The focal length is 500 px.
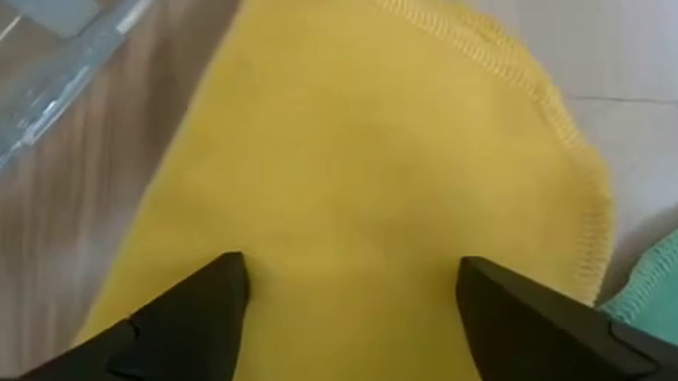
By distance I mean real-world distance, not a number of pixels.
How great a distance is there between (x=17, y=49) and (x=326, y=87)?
7.0cm

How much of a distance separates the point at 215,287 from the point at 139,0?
0.07 meters

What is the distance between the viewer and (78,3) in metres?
0.11

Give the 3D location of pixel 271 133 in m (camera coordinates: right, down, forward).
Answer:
(-0.015, -0.013, 0.112)

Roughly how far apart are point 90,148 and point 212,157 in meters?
0.03

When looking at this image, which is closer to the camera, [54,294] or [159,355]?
[159,355]

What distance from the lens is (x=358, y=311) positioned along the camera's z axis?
11.3cm

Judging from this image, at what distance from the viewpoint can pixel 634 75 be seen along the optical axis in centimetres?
13.0

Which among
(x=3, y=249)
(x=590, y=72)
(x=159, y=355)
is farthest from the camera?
(x=590, y=72)

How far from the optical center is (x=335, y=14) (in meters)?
0.12

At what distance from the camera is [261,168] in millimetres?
111

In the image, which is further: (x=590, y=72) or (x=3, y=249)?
(x=590, y=72)

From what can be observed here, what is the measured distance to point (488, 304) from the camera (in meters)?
0.09

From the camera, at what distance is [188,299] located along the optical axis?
3.12 inches

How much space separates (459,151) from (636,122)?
0.163 feet

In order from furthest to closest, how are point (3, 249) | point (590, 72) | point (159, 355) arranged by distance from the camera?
point (590, 72) → point (3, 249) → point (159, 355)

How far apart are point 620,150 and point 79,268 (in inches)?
5.24

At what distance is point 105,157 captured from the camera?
0.11 metres

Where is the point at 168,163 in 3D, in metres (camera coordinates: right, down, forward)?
(-0.038, -0.006, 0.107)

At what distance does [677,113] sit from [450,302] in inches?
3.08

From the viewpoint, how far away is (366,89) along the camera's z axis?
0.12 metres

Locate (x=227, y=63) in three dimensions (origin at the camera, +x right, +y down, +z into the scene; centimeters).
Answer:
(-2.5, -2.9, 11.1)
